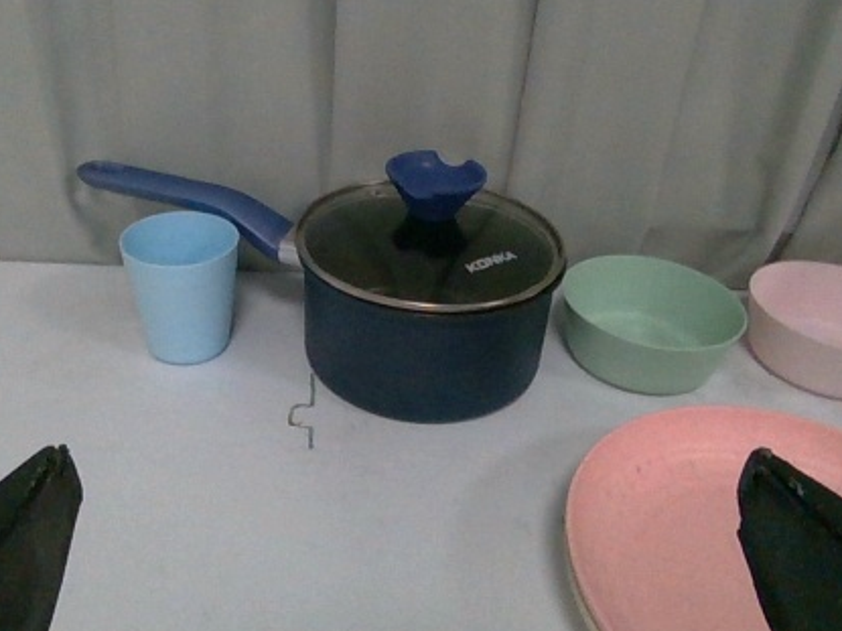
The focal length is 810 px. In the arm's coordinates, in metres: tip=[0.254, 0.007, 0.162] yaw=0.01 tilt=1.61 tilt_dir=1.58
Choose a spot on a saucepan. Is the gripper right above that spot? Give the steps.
Saucepan: at (433, 341)
Where the gripper would land: below the picture
Error right in the picture ≈ 0.064 m
Error up in the picture ≈ 0.317 m
Picture right, in the arm's axes = (cos(yaw), sin(yaw)) = (cos(0.01), sin(0.01)) = (1.000, 0.010)
Picture up, in the arm's axes = (-sin(yaw), cos(yaw)) = (-0.010, 1.000)
Move = error right × picture right + error up × picture up = 0.064 × (1.000, 0.010) + 0.317 × (-0.010, 1.000) = (0.061, 0.318) m
Goal = tip + move = (0.254, 0.007) + (0.061, 0.318) = (0.315, 0.325) m
Distance to move = √(0.061² + 0.318²) = 0.324 m
Lined up (within 0.02 m)? 0.324 ≥ 0.02, so no
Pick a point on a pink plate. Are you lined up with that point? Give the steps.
Pink plate: at (672, 496)
Where the gripper would land: below the picture
Error right in the picture ≈ 0.195 m
Error up in the picture ≈ 0.256 m
Picture right, in the arm's axes = (cos(yaw), sin(yaw)) = (cos(0.01), sin(0.01)) = (1.000, 0.010)
Picture up, in the arm's axes = (-sin(yaw), cos(yaw)) = (-0.010, 1.000)
Move = error right × picture right + error up × picture up = 0.195 × (1.000, 0.010) + 0.256 × (-0.010, 1.000) = (0.192, 0.258) m
Goal = tip + move = (0.254, 0.007) + (0.192, 0.258) = (0.446, 0.265) m
Distance to move = √(0.192² + 0.258²) = 0.322 m
Lined up (within 0.02 m)? 0.322 ≥ 0.02, so no
